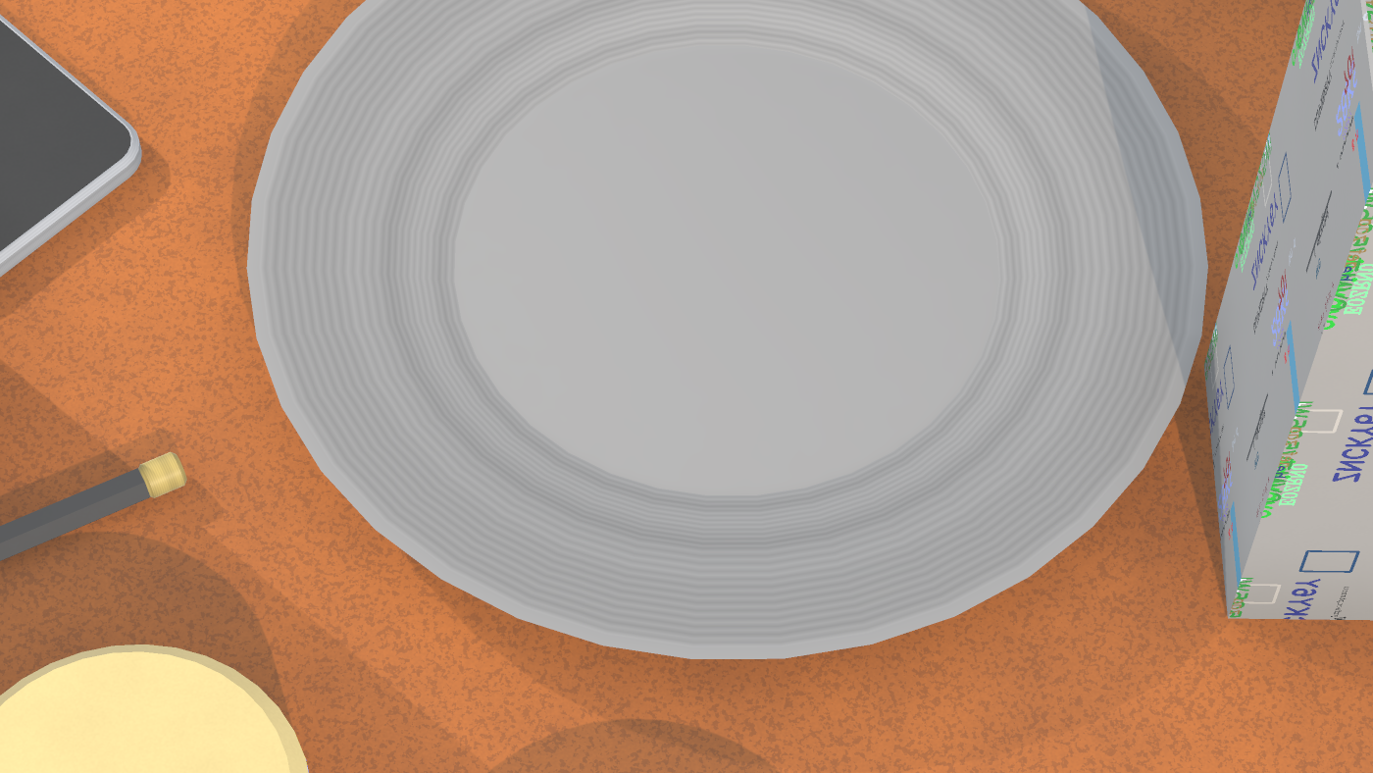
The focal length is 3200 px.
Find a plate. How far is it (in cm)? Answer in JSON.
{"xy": [728, 302], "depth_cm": 83.1}
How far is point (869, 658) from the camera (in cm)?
78.1
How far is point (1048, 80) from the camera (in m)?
0.86
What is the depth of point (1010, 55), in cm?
86.5
